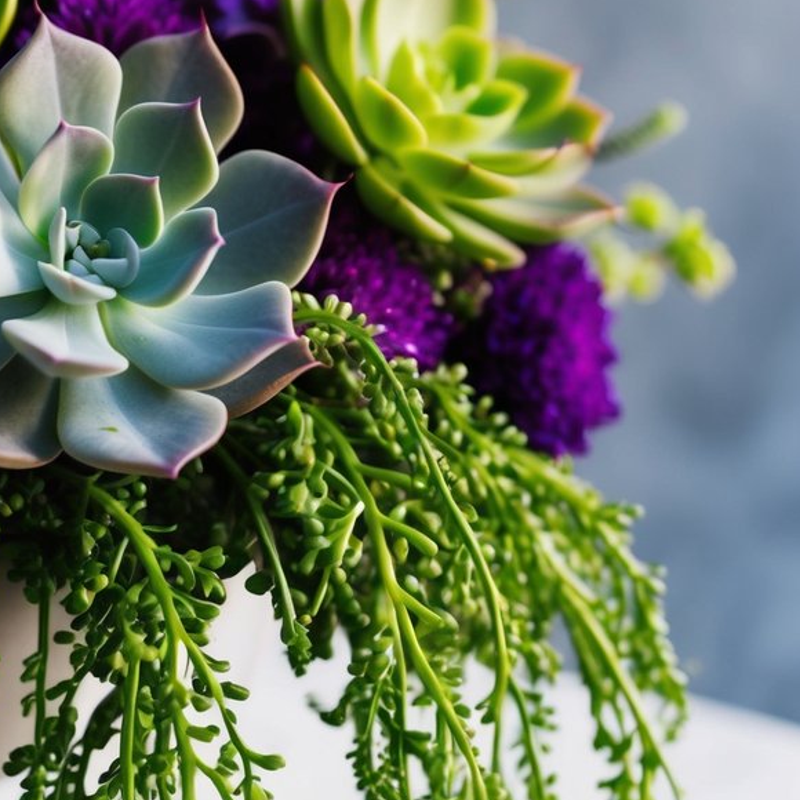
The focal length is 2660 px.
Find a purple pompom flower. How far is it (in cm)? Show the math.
Location: (545, 349)
Edge pixels: (533, 251), (559, 453)
Size in pixels = sqrt((559 - 533)**2 + (453 - 251)**2) = 204 px
True size ~ 5.1 cm
Depth = focal length * true size / size in pixels = 2660 * 5.1 / 204 = 66.5 cm
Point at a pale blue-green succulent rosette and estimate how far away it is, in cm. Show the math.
Location: (94, 258)
Edge pixels: (77, 458), (112, 57)
Size in pixels = sqrt((112 - 77)**2 + (458 - 57)**2) = 403 px
True size ~ 8.8 cm
Depth = focal length * true size / size in pixels = 2660 * 8.8 / 403 = 58.1 cm
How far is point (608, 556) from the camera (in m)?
0.645
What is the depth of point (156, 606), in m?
0.555
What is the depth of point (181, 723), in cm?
54.4
